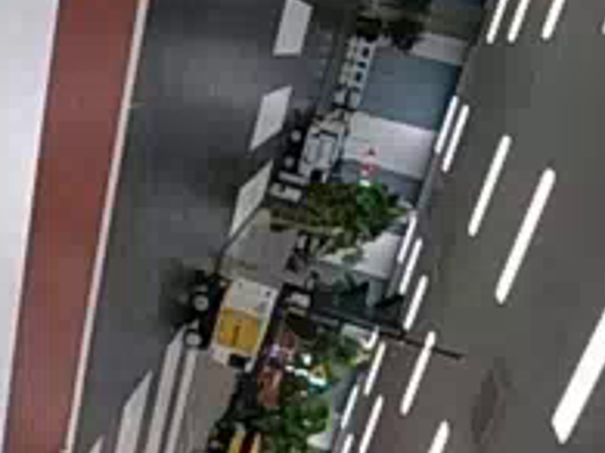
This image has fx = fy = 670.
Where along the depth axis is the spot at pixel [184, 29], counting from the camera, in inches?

Around 143.9 in

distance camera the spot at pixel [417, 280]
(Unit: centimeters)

Around 1152.1 cm

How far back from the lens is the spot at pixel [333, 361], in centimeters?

Around 1358.8 cm

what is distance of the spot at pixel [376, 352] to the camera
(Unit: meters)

Around 12.739 m

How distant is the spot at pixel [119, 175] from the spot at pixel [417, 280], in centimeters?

Around 879.9 cm

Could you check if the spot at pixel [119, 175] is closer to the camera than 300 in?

Yes

